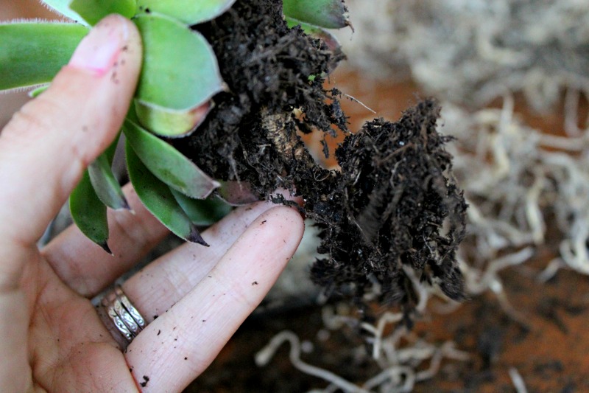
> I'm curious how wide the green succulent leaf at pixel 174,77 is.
The green succulent leaf at pixel 174,77 is approximately 0.8 inches in width.
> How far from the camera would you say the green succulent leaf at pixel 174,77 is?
The camera sees the green succulent leaf at pixel 174,77 at a depth of 7.0 inches.
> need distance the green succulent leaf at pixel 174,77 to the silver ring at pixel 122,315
The green succulent leaf at pixel 174,77 and the silver ring at pixel 122,315 are 3.6 inches apart.
